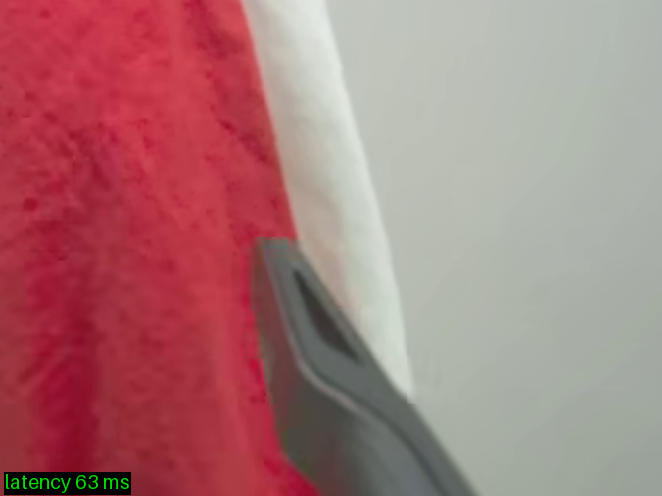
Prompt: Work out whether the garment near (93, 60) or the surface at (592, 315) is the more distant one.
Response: The surface at (592, 315)

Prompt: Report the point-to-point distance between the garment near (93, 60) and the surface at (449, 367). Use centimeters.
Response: Approx. 60.1 cm

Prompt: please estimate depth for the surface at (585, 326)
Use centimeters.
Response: Approx. 63.4 cm

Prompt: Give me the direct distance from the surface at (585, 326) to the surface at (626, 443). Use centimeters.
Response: Approx. 10.4 cm

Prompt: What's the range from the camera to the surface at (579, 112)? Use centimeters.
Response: Approx. 57.7 cm

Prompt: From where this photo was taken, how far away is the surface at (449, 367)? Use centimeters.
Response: Approx. 67.0 cm

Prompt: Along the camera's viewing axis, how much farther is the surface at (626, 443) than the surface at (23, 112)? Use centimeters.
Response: Approx. 56.5 cm

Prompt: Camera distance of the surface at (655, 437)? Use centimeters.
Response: Approx. 65.3 cm

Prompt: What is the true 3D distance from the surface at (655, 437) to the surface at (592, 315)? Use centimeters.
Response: Approx. 11.1 cm

